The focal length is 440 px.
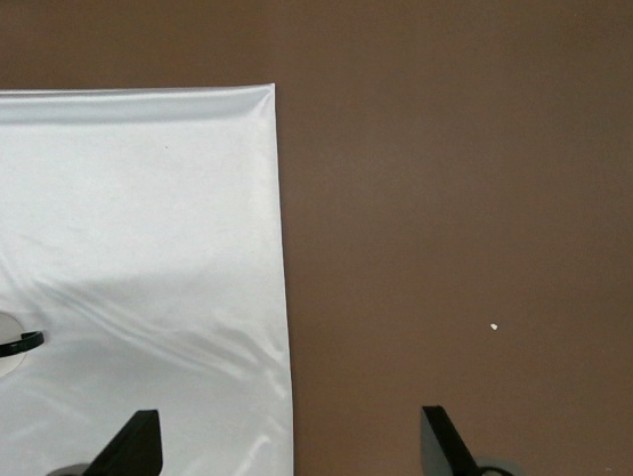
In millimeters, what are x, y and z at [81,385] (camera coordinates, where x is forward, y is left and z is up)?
(604, 326, -205)

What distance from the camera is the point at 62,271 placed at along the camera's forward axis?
59.7 cm

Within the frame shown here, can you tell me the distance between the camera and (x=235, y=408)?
619mm

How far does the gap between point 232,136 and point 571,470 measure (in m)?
0.710

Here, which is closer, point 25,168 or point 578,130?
point 25,168

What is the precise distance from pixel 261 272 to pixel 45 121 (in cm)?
34.8

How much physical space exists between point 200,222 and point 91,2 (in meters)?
0.319

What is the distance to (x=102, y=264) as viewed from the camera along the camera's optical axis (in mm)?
600

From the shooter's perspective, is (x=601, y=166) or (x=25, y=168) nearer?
(x=25, y=168)

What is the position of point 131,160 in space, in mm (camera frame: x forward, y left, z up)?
(597, 248, 104)

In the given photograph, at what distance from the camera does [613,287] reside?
25.41 inches

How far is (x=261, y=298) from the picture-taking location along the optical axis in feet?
2.017

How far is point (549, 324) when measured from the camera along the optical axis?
643 millimetres

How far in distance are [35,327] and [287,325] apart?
34.4 centimetres

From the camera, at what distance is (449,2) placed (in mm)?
615

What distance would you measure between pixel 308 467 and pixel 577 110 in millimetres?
647

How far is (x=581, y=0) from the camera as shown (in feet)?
2.048

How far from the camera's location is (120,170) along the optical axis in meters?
0.596

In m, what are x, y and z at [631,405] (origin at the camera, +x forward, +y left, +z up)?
(0.655, -0.482, -0.257)

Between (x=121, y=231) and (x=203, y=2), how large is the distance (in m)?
0.325
